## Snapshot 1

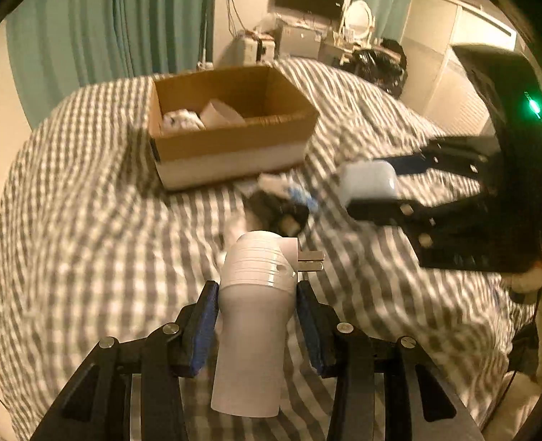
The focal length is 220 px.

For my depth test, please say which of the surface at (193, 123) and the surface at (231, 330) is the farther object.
surface at (193, 123)
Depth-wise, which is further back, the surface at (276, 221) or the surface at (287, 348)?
surface at (276, 221)
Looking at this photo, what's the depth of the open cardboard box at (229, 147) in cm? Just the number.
25.4
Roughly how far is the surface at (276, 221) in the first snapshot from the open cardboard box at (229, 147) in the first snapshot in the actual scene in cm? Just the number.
10.8
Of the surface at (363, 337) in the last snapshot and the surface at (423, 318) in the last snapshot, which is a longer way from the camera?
surface at (423, 318) in the last snapshot
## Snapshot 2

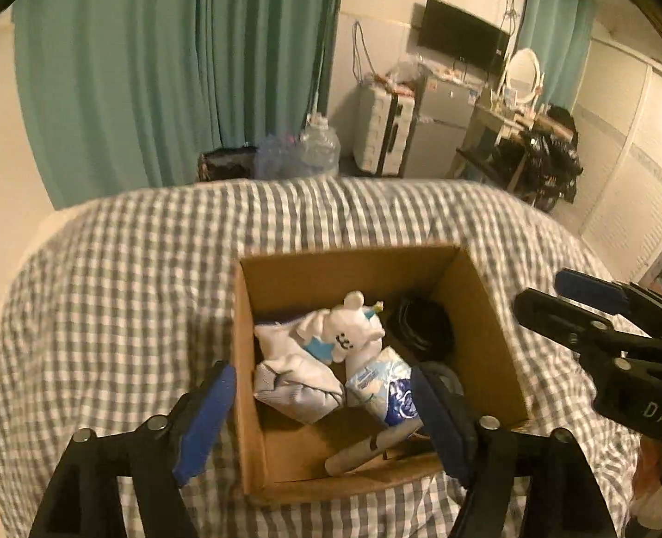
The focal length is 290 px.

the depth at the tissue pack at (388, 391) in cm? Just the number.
22.1
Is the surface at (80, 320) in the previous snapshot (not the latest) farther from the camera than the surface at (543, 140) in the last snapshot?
no
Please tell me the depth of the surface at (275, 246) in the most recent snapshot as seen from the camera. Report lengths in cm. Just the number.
33.4
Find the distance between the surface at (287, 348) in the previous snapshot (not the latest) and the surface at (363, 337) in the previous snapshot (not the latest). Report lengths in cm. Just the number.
12.3
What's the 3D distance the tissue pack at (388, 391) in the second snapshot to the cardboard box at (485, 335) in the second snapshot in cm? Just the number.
10.4
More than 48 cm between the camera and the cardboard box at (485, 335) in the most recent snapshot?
no
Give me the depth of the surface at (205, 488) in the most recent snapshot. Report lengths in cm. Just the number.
16.0
